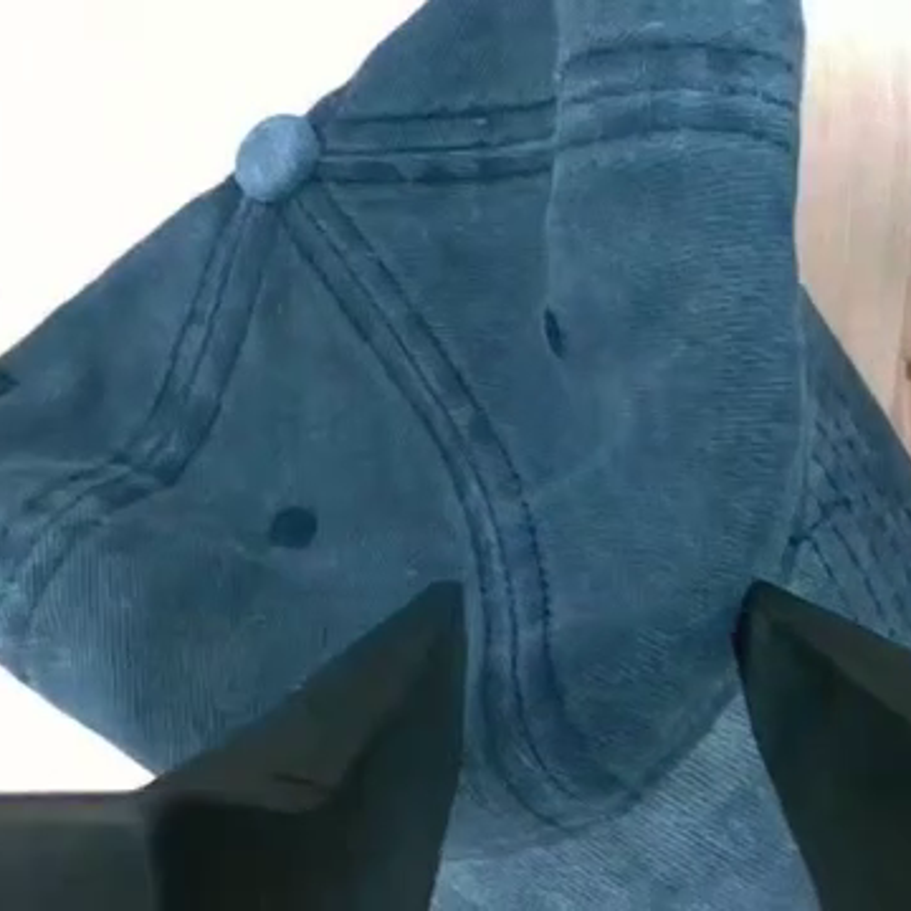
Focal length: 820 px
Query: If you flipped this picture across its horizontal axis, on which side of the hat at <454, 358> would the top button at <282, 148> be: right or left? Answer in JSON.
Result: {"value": "left"}
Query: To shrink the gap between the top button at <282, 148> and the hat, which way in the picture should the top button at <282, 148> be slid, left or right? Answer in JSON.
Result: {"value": "right"}
